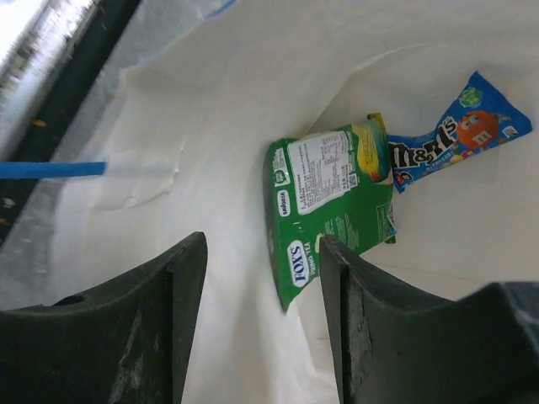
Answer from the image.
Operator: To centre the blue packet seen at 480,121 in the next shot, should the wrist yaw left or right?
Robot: right
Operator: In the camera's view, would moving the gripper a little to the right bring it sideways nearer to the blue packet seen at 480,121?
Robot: yes
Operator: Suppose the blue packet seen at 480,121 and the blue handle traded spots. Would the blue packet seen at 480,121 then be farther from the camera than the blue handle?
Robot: no
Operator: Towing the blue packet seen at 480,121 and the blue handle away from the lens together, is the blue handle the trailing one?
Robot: yes
